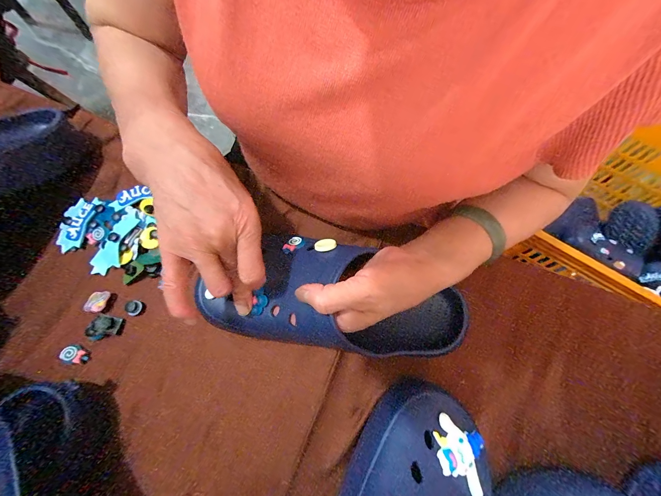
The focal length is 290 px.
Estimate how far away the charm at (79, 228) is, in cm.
33.1
